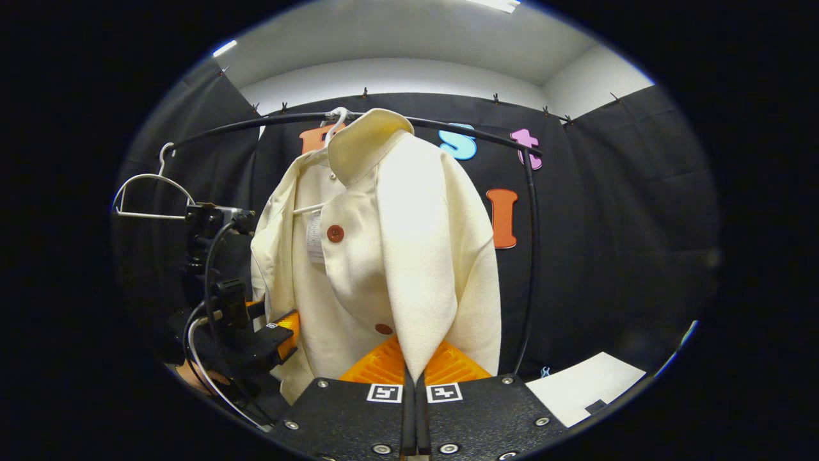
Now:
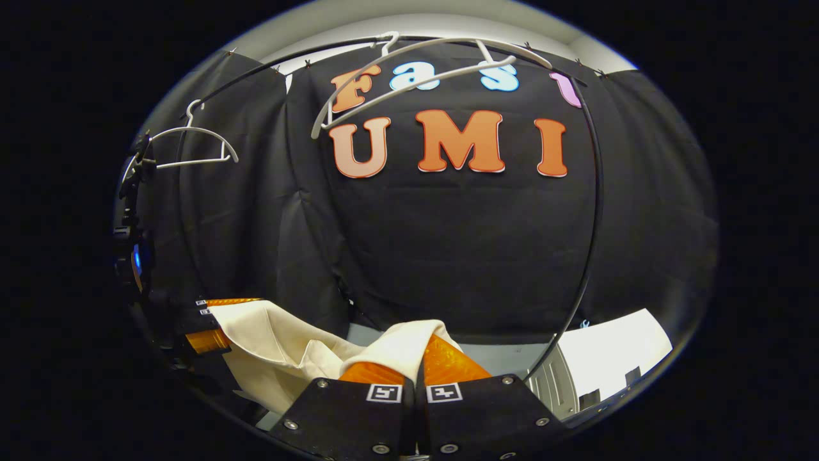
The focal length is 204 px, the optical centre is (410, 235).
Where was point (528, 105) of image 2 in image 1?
[483, 174]
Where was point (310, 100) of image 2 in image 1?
[278, 153]
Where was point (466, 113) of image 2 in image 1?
hidden
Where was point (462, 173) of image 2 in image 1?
hidden
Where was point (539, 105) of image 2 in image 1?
[494, 174]
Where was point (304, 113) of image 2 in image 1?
[271, 165]
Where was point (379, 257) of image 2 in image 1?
hidden
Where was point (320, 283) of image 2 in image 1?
hidden
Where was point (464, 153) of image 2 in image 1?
hidden
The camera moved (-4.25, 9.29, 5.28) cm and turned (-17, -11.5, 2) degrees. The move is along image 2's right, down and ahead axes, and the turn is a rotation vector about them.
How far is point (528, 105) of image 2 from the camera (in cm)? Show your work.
In image 1: (483, 174)
Lens distortion: too large to triangulate
Estimated depth ≈ 66.0 cm
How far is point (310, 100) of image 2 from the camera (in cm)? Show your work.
In image 1: (278, 153)
Lens distortion: too large to triangulate
Estimated depth ≈ 82.6 cm
